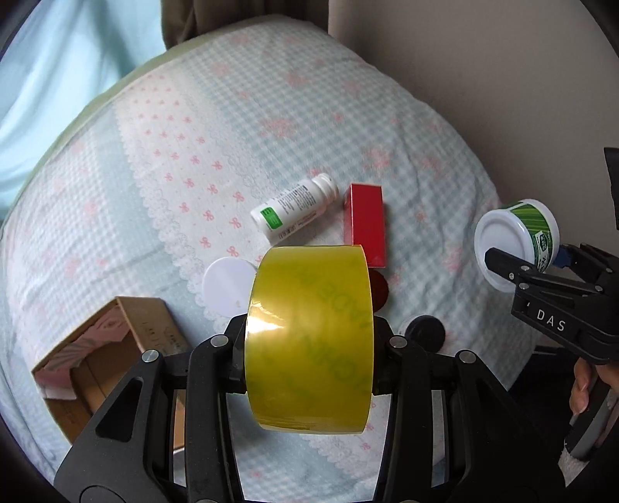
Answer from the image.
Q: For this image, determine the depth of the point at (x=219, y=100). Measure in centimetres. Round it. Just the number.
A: 34
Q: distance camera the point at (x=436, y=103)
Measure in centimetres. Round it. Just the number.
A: 48
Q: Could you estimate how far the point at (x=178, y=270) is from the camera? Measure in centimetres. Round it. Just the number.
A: 28
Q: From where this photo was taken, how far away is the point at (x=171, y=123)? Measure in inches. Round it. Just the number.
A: 13
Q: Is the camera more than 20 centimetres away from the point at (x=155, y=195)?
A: Yes.
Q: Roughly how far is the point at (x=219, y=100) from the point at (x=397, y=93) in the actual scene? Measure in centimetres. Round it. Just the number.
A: 34
